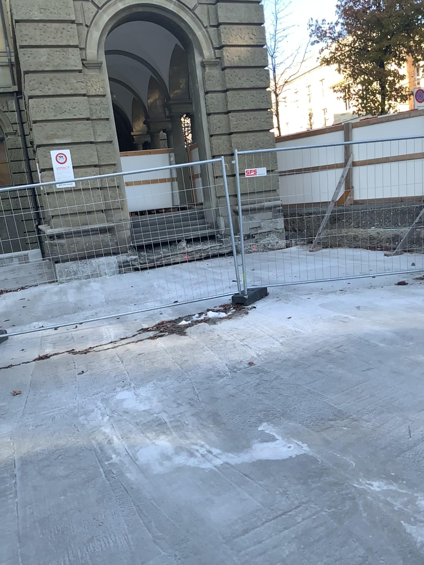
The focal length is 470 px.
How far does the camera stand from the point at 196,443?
295cm

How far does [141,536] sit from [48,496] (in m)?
0.72

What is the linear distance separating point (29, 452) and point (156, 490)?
1.12 m

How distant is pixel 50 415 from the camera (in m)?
3.68

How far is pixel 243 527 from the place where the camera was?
2168 mm

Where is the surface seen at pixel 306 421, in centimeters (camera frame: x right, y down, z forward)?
(62, 93, 302)

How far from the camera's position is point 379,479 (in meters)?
2.35

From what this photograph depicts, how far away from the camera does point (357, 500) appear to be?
87.4 inches

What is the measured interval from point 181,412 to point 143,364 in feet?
4.04

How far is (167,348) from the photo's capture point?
194 inches

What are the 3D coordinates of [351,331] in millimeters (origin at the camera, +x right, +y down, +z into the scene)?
(1362, 532, 4559)

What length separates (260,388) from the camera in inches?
143

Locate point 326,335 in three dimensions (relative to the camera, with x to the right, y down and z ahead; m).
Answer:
(1.12, 0.57, 4.53)

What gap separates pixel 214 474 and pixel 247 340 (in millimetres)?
2244

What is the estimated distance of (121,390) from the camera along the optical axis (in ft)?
13.0

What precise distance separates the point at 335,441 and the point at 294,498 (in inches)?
21.8

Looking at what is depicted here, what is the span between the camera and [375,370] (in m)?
3.61
